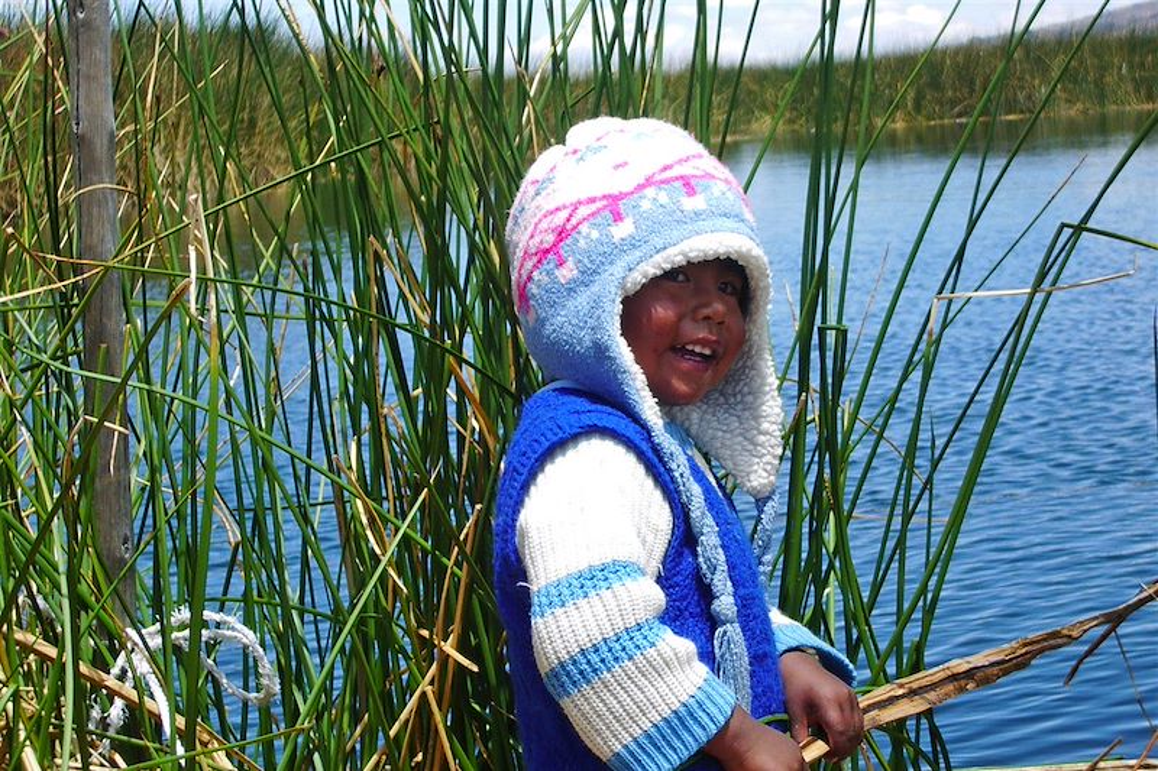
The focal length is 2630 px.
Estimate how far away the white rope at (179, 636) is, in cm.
243.8
